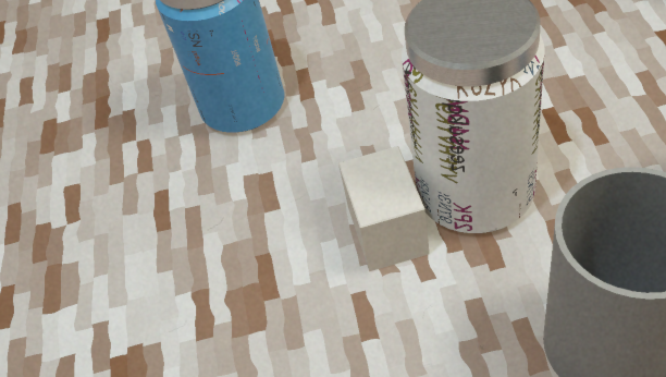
Kindly provide the distance between point (498, 117) and the mug at (645, 255). Tell me briefly. The distance is about 107 mm.
Kindly provide the distance between the jar at (218, 33) and the block at (384, 208). Tell me briefly. The distance is about 158 mm.
Kindly provide the distance between point (589, 231) and point (40, 263). Tell me briefly. The distance is about 349 mm.
Kindly provide the distance between point (212, 159) and point (431, 201). Tell me briefly. The distance is about 171 mm.
Kindly provide the distance between point (226, 76) and point (449, 39). Tell me briefly. The distance is about 185 mm.
